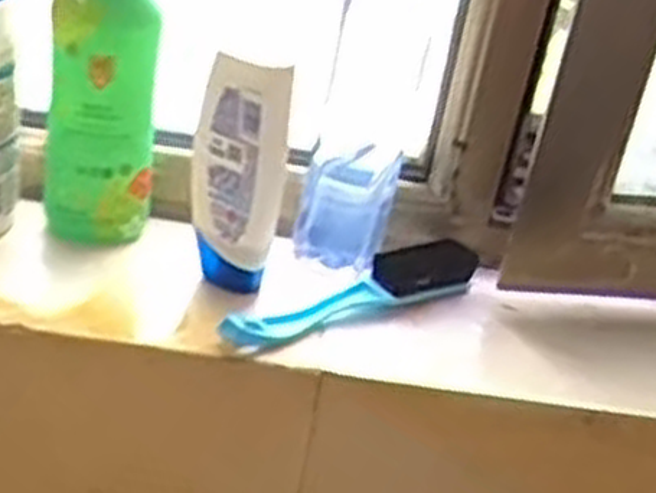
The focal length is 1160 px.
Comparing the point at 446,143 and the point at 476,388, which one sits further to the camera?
the point at 446,143

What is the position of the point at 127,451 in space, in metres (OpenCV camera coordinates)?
(-0.135, 0.138, 0.767)

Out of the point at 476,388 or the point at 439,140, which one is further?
the point at 439,140

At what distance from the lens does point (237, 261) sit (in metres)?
0.775

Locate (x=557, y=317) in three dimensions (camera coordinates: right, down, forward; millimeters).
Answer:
(157, 50, 810)

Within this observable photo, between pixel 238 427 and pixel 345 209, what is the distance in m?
0.174

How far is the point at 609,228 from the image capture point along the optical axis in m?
0.794

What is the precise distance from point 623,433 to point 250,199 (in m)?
0.280

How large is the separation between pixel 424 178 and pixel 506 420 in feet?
0.666

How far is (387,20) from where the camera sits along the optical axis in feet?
2.527

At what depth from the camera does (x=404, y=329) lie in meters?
0.773

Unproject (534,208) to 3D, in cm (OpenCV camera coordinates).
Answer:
(13.7, -2.5, 78.8)

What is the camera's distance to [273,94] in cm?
71.5

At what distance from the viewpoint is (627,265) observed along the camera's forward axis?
804mm

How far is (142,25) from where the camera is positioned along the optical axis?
73.1 centimetres

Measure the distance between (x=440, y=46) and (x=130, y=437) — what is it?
0.338 meters

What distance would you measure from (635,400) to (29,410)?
39.2 cm

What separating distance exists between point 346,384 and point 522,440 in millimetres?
121

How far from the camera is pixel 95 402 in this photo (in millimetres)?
743

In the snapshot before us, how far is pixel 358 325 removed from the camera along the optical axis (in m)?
0.769
